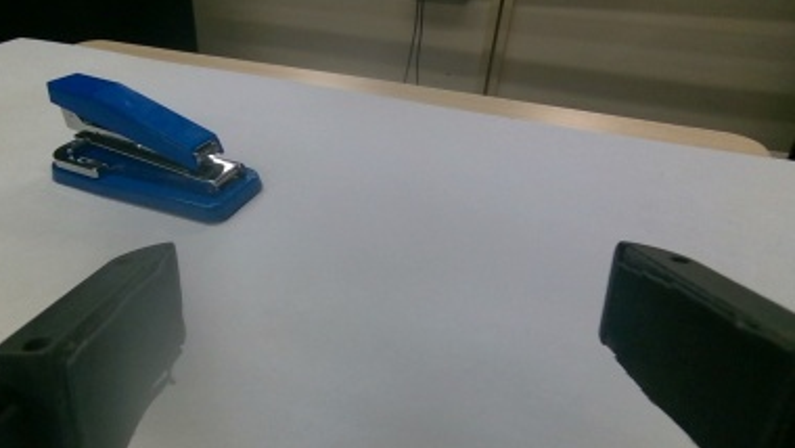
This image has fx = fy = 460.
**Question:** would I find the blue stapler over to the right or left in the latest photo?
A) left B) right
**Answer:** A)

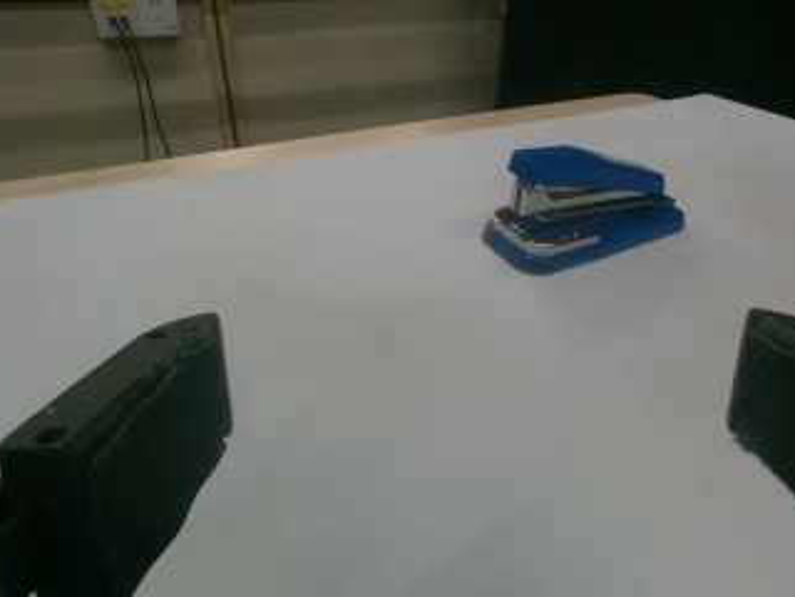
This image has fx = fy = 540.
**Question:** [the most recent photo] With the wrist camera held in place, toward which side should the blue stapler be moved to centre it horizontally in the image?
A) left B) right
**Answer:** A)

